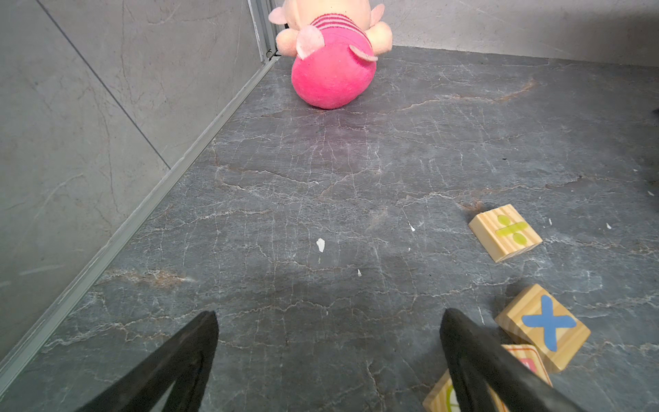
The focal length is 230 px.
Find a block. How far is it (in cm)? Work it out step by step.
Position in the image: (506, 236)
Opposite edges: (484, 247), (523, 218)
Size in the image = √((523 − 484)² + (247 − 218)²) = 49 px
Physical size ≈ 3.3 cm
Depth = focal length × physical size ÷ size in the image = 230 × 3.3 ÷ 49 = 15.5 cm
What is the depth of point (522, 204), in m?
0.186
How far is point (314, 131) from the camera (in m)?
0.250
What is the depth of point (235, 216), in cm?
19.3
